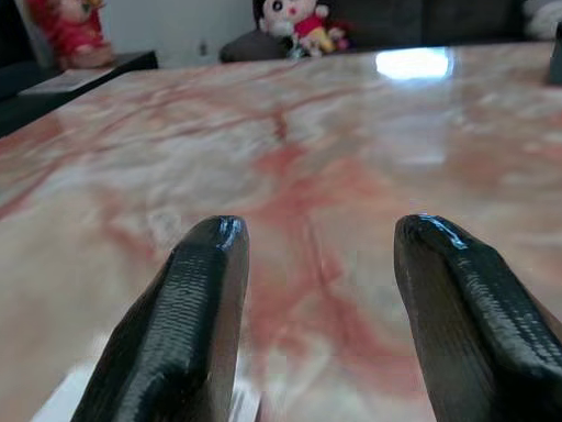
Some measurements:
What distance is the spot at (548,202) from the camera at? 28.3 cm
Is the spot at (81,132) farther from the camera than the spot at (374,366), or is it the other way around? the spot at (81,132)
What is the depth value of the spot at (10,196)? 39.3 cm
